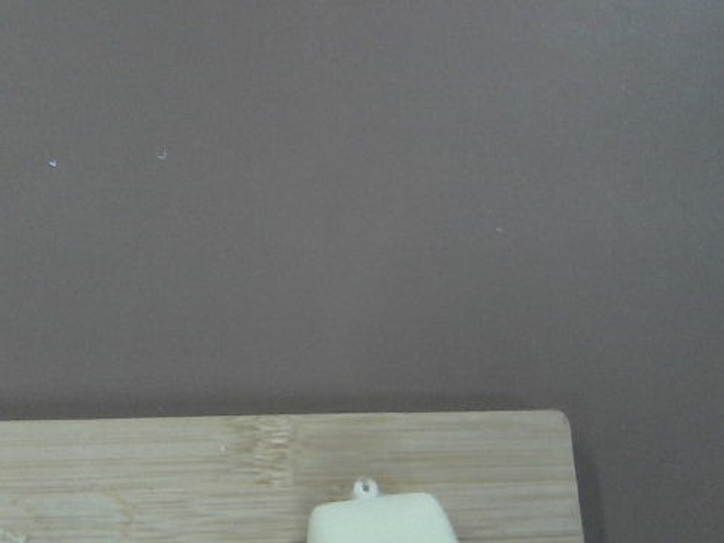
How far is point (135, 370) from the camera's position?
215mm

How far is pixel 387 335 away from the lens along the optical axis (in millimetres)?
225

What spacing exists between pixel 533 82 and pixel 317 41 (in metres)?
0.078

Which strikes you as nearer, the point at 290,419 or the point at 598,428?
the point at 290,419

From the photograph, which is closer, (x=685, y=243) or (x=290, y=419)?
(x=290, y=419)

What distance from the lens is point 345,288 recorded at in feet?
0.748

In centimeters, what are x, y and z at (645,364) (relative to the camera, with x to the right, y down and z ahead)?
(9.0, 3.0, 23.0)

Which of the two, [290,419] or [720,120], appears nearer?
[290,419]

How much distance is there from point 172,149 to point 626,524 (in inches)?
7.34

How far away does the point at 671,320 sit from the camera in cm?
23.4

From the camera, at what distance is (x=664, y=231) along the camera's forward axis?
0.243 m

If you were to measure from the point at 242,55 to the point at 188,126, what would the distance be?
33 mm

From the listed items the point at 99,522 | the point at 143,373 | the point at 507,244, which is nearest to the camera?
the point at 99,522

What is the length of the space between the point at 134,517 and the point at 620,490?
143 millimetres

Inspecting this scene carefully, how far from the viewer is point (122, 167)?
0.766 ft

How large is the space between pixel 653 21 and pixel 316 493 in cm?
20.8

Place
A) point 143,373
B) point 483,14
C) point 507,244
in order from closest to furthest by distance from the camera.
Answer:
point 143,373
point 507,244
point 483,14

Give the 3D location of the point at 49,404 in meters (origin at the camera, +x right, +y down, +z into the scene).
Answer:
(-0.095, 0.040, 0.210)

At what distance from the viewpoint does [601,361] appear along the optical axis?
22.9cm

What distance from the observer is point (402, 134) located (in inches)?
9.64

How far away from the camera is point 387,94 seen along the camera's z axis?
0.249 m

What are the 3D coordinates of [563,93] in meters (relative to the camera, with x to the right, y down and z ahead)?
(0.071, -0.063, 0.254)

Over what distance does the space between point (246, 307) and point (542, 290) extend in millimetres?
96
